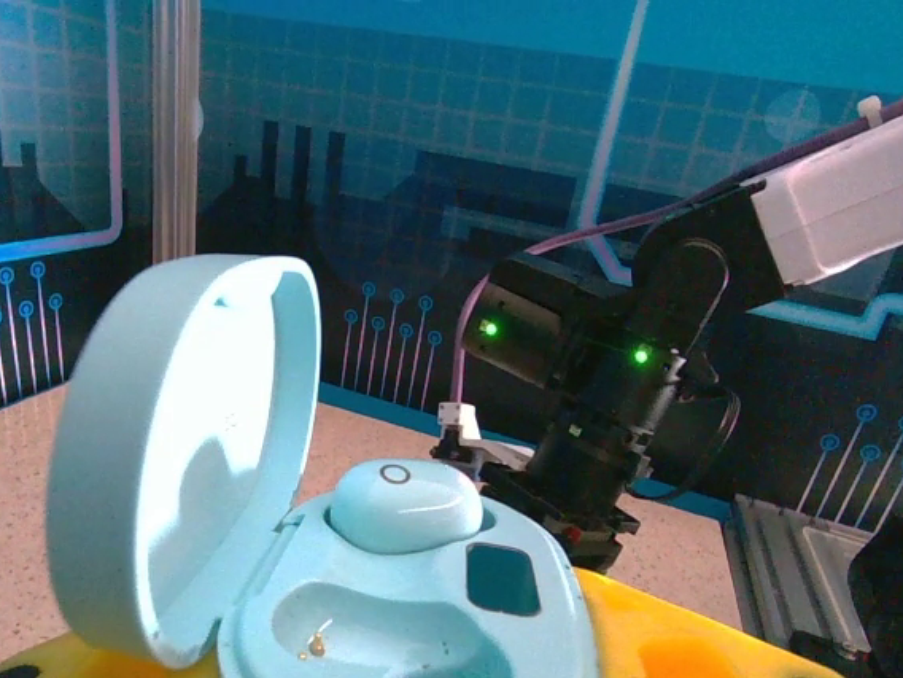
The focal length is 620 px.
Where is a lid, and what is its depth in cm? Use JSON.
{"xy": [188, 417], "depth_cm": 9.5}
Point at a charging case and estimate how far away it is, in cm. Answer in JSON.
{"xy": [453, 651], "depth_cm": 7.5}
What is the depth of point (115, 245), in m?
0.737
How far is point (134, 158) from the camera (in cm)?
72.9
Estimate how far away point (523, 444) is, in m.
0.728
